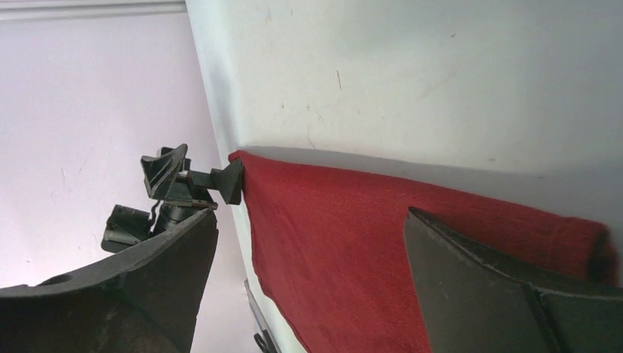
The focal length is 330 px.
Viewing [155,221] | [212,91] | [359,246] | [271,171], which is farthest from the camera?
[212,91]

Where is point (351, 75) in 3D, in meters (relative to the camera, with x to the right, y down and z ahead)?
(0.021, -0.052, 0.168)

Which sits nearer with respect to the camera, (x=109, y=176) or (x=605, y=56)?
(x=605, y=56)

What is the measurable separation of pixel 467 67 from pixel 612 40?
3.8cm

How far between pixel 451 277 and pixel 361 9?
118 millimetres

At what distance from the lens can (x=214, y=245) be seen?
144mm

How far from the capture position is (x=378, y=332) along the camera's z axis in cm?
20.8

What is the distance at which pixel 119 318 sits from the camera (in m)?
0.07

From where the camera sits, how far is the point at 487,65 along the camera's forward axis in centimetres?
9.8

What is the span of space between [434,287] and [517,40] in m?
0.08

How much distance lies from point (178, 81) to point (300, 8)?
2.170 feet

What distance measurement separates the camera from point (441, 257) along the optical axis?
0.344 ft

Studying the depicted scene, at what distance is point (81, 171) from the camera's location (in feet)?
2.40

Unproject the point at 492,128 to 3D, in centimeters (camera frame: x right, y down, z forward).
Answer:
(5.6, -1.5, 10.1)

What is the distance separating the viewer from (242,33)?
34.3cm

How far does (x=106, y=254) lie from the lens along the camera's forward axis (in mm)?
783

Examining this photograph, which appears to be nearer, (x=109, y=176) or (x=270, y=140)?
(x=270, y=140)

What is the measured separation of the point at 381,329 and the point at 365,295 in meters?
0.02

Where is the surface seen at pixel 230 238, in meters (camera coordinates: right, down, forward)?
(-0.222, 0.170, 0.904)

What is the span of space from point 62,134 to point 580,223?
87.5 centimetres

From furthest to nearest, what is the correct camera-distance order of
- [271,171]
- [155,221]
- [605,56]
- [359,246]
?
[155,221]
[271,171]
[359,246]
[605,56]

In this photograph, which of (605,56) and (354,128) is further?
(354,128)

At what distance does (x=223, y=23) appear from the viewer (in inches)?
16.12
